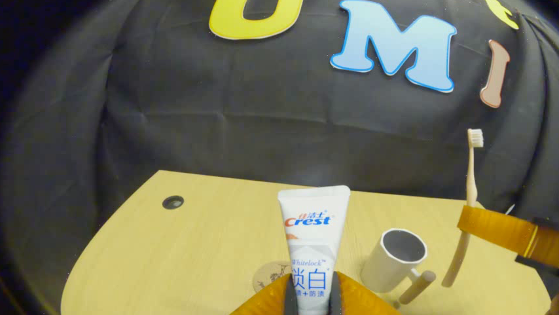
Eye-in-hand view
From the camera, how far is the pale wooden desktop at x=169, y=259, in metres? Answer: Approx. 0.33 metres.
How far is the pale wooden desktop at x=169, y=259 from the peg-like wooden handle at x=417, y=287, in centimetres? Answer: Approx. 43 centimetres.
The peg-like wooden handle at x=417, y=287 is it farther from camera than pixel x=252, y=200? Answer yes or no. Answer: No.
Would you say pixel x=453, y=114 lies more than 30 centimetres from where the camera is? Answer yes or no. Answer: Yes.
